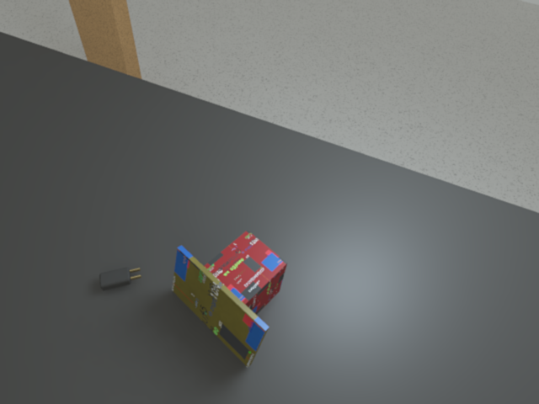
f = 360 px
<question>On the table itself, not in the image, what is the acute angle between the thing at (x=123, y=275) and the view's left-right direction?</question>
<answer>Roughly 19°.</answer>
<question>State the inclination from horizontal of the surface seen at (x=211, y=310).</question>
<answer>Roughly 77°.</answer>
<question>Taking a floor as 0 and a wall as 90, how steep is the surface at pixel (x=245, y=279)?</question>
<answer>Roughly 0°.</answer>
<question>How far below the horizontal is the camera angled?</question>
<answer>Roughly 50°.</answer>
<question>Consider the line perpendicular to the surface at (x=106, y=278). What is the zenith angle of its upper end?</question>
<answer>Roughly 0°.</answer>
